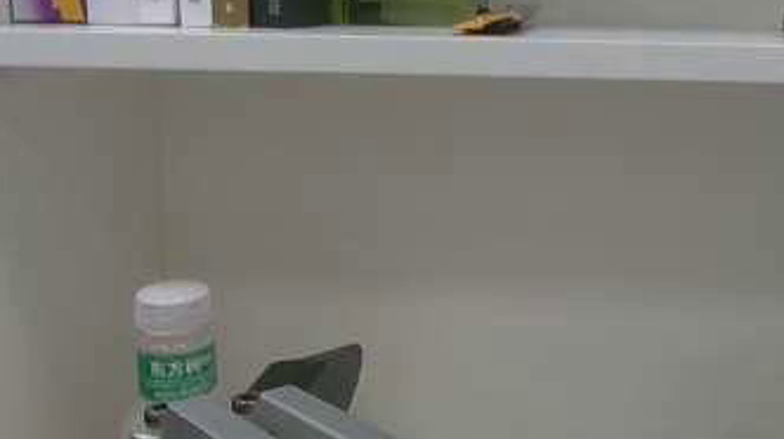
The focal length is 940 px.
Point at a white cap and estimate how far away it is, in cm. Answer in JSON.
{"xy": [168, 308], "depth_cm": 49.5}
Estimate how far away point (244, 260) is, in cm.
71.9
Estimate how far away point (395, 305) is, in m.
0.722
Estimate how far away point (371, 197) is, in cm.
70.8
